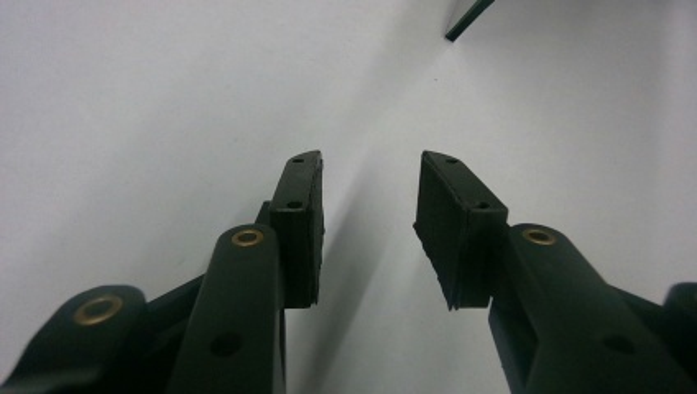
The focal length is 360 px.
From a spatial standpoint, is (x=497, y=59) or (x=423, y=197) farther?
(x=497, y=59)

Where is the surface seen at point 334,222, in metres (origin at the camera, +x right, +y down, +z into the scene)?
(-0.005, 0.010, 0.131)

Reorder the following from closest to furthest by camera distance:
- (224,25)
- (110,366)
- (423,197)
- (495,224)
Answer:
(110,366), (495,224), (423,197), (224,25)

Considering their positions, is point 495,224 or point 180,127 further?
point 180,127

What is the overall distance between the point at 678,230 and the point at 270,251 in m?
0.177

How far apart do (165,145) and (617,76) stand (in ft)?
0.715

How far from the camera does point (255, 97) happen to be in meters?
0.147

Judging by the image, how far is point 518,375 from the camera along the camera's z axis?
6.3cm

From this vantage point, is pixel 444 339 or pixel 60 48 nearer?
pixel 444 339

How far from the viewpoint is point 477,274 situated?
0.081 meters

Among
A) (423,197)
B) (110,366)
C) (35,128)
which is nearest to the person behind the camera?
(110,366)

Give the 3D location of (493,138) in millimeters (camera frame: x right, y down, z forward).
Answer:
(65, -25, 156)

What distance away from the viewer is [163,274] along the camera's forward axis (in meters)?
0.116

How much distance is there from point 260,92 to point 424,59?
0.257ft

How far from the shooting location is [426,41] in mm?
172

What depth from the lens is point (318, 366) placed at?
112 mm

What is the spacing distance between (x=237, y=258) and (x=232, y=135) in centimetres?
8.2

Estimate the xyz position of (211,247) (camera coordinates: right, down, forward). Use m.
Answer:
(-0.046, 0.017, 0.122)

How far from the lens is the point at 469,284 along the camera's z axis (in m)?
0.082

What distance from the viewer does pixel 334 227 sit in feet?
0.427

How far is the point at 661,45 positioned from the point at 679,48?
0.011 metres

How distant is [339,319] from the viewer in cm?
11.8

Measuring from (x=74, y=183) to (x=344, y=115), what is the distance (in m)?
0.102
